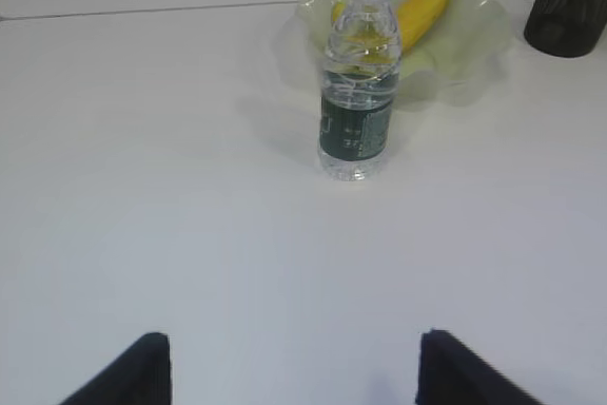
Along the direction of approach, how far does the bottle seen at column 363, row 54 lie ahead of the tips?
0.289 metres
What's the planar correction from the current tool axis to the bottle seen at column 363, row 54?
0.051 metres right and 0.058 metres up
